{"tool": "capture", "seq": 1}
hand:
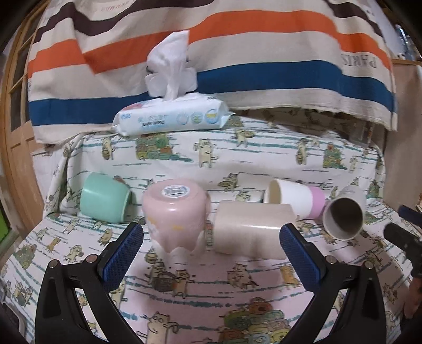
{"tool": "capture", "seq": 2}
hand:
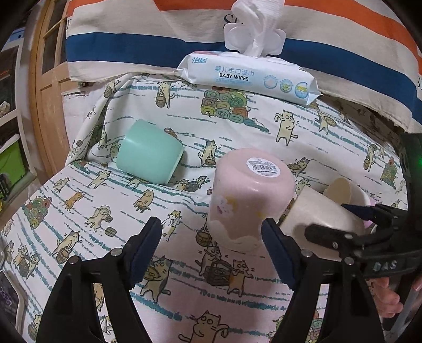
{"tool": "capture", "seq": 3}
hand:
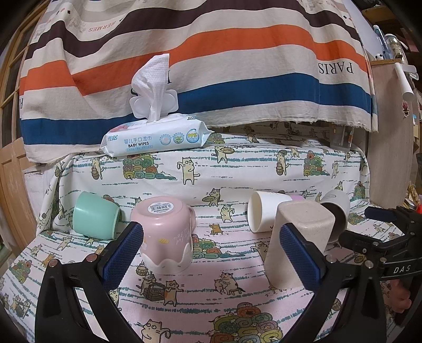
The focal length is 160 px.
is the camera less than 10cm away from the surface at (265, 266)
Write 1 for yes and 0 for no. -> 0
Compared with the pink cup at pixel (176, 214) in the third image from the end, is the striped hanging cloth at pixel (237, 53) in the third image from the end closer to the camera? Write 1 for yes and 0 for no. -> 0
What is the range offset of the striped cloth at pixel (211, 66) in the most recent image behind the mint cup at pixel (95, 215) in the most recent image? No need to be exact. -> 6cm.
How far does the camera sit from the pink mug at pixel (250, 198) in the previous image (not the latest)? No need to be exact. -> 13cm.
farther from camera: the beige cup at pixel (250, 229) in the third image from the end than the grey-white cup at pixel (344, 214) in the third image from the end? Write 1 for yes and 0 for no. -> 0
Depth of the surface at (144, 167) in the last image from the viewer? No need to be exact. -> 29cm.
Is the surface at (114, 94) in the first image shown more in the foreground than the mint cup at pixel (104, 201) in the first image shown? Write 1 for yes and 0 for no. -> 0
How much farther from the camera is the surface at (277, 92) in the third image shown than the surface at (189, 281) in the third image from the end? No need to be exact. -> 14cm.
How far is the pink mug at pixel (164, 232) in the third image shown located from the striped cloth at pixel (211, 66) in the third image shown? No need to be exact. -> 34cm.
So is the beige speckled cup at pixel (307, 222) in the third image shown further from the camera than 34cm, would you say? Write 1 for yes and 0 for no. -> 0
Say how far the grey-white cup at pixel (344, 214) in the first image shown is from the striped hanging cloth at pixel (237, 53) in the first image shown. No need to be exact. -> 41cm.
